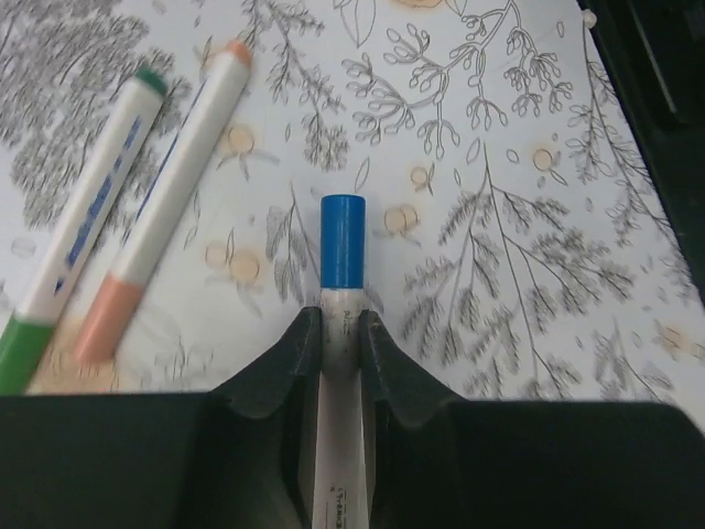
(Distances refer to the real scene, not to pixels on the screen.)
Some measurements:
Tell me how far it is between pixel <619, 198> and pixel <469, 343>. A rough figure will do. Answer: about 9 centimetres
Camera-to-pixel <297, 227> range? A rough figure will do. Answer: about 16 centimetres
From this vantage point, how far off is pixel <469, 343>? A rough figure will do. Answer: about 17 centimetres
